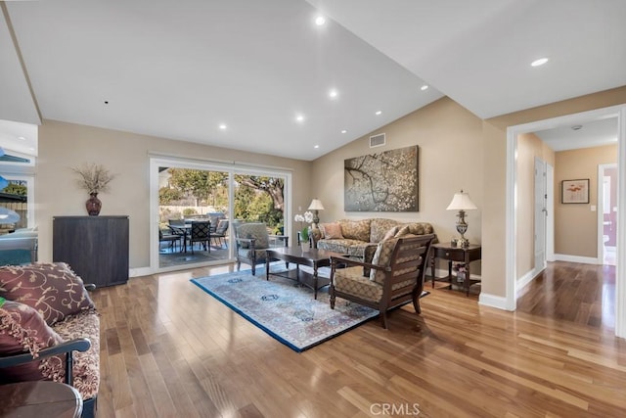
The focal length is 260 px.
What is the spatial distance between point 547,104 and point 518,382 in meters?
2.94

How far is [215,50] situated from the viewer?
3.04 m

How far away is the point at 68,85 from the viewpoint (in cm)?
343

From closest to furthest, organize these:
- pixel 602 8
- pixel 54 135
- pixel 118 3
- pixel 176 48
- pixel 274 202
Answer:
pixel 602 8
pixel 118 3
pixel 176 48
pixel 54 135
pixel 274 202

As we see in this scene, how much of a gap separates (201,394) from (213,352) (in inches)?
20.7

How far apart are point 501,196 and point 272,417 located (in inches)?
137

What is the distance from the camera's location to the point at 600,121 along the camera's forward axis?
3.92 metres

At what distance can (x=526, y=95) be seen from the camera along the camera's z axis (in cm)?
287

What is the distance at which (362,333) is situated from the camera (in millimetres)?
2689

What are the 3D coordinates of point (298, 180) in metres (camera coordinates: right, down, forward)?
(-0.40, -0.80, 7.45)

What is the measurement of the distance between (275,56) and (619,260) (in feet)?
14.1

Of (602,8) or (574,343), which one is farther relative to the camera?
(574,343)

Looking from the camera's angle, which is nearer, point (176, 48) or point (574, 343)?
point (574, 343)

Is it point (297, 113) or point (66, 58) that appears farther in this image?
point (297, 113)

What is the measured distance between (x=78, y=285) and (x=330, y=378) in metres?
2.11

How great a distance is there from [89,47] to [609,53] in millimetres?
4924

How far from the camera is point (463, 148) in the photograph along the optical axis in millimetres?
4598

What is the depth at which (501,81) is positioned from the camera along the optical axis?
8.75 ft

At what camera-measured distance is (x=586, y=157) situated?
5.83 m

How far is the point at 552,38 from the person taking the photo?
2.06 metres

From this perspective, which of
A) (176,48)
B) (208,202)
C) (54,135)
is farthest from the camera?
(208,202)

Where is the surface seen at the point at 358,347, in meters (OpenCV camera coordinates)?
(0.42, 1.27, 2.42)

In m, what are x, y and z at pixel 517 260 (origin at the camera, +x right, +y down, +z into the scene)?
(3.16, 0.80, 4.06)
